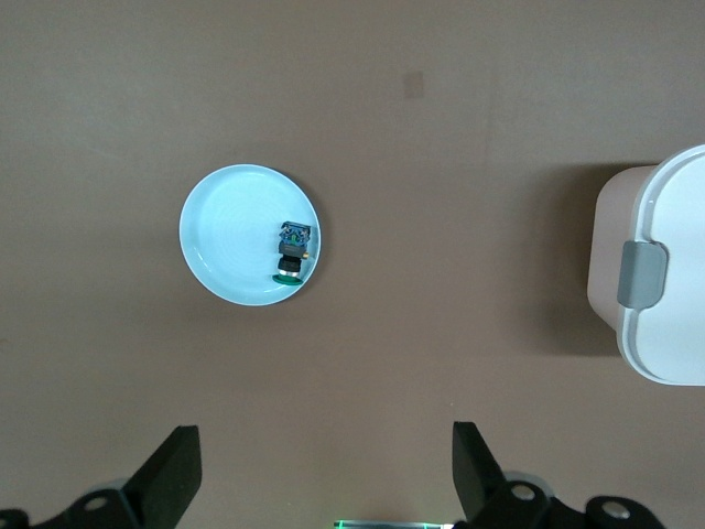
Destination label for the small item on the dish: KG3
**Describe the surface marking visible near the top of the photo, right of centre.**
There is a faint, slightly darker square patch on the plain brownish-grey surface.

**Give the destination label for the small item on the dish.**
The small item on the dish should go to KG3.

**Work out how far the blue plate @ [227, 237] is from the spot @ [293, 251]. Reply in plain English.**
The spot @ [293, 251] lies at a distance from the blue plate @ [227, 237] of about 3.9in.

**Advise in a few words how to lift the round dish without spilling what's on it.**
Grip the rim and keep level

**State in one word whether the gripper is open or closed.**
Open

